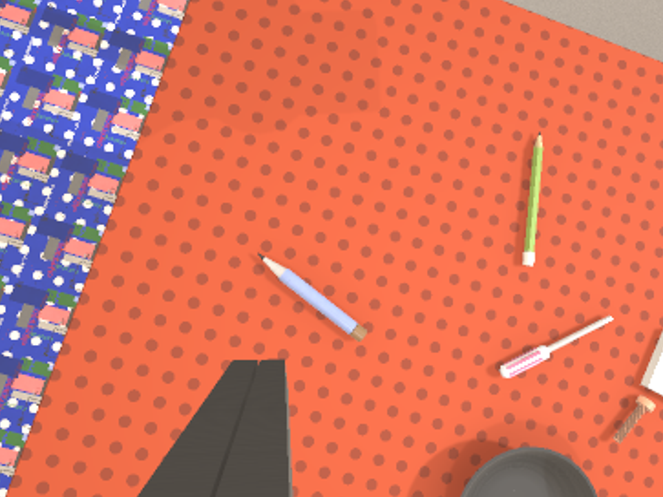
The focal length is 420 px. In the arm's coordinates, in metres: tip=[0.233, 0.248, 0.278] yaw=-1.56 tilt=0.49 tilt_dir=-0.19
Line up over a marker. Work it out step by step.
Marker: pixel (316, 300)
Spot straight below the gripper: (301, 296)
Offset right in the image ≈ 0.014 m
Offset up in the image ≈ -0.004 m
Image right, in the arm's axes = (cos(yaw), sin(yaw)) = (cos(-1.56), sin(-1.56)) = (0.011, -1.000)
Image up, in the arm's axes = (-sin(yaw), cos(yaw)) = (1.000, 0.011)
Move = offset right × image right + offset up × image up = 0.014 × (0.011, -1.000) + (-0.004) × (1.000, 0.011) = (-0.004, -0.014) m
Target = tip + move = (0.233, 0.248) + (-0.004, -0.014) = (0.229, 0.234) m
Distance to move = √((-0.004)² + (-0.014)²) = 0.015 m
Lined up before moving (within 0.02 m)? 0.015 < 0.02, so yes
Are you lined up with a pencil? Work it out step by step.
Pencil: pixel (534, 203)
Spot straight below the gripper: (301, 296)
Offset right in the image ≈ 0.223 m
Offset up in the image ≈ 0.082 m
Image right, in the arm's axes = (cos(yaw), sin(yaw)) = (cos(-1.56), sin(-1.56)) = (0.011, -1.000)
Image up, in the arm's axes = (-sin(yaw), cos(yaw)) = (1.000, 0.011)
Move = offset right × image right + offset up × image up = 0.223 × (0.011, -1.000) + 0.082 × (1.000, 0.011) = (0.084, -0.222) m
Target = tip + move = (0.233, 0.248) + (0.084, -0.222) = (0.317, 0.026) m
Distance to move = √(0.084² + (-0.222)²) = 0.237 m
Lined up (within 0.02 m)? 0.237 ≥ 0.02, so no
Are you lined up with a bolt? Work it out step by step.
Bolt: pixel (634, 417)
Spot straight below the gripper: (301, 296)
Offset right in the image ≈ 0.316 m
Offset up in the image ≈ -0.125 m
Image right, in the arm's axes = (cos(yaw), sin(yaw)) = (cos(-1.56), sin(-1.56)) = (0.011, -1.000)
Image up, in the arm's axes = (-sin(yaw), cos(yaw)) = (1.000, 0.011)
Move = offset right × image right + offset up × image up = 0.316 × (0.011, -1.000) + (-0.125) × (1.000, 0.011) = (-0.122, -0.317) m
Target = tip + move = (0.233, 0.248) + (-0.122, -0.317) = (0.111, -0.069) m
Distance to move = √((-0.122)² + (-0.317)²) = 0.340 m
Lined up (within 0.02 m)? 0.340 ≥ 0.02, so no
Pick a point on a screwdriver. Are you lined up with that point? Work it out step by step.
Screwdriver: pixel (545, 351)
Spot straight below the gripper: (301, 296)
Offset right in the image ≈ 0.225 m
Offset up in the image ≈ -0.058 m
Image right, in the arm's axes = (cos(yaw), sin(yaw)) = (cos(-1.56), sin(-1.56)) = (0.011, -1.000)
Image up, in the arm's axes = (-sin(yaw), cos(yaw)) = (1.000, 0.011)
Move = offset right × image right + offset up × image up = 0.225 × (0.011, -1.000) + (-0.058) × (1.000, 0.011) = (-0.056, -0.226) m
Target = tip + move = (0.233, 0.248) + (-0.056, -0.226) = (0.177, 0.022) m
Distance to move = √((-0.056)² + (-0.226)²) = 0.233 m
Lined up (within 0.02 m)? 0.233 ≥ 0.02, so no
